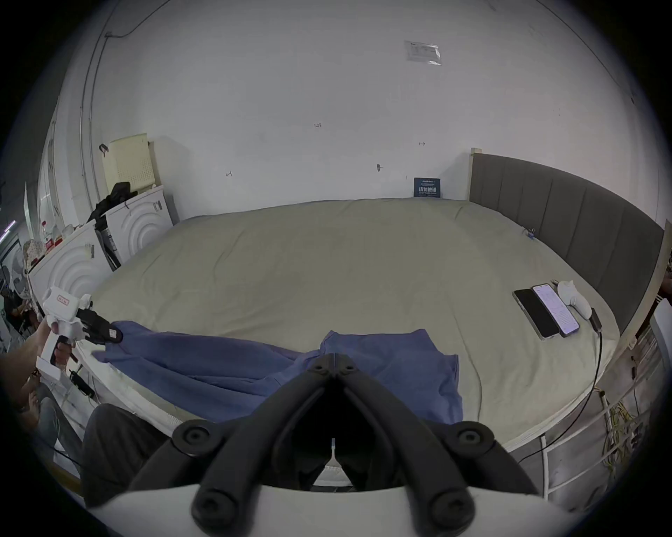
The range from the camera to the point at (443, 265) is 45.5 centimetres.
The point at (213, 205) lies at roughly 124.5 centimetres from the camera.
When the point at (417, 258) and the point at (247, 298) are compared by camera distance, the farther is the point at (417, 258).
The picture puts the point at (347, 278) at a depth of 44.9 centimetres.
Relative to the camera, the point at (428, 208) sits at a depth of 86.3 centimetres.
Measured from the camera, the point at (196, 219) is 114.3 centimetres away.
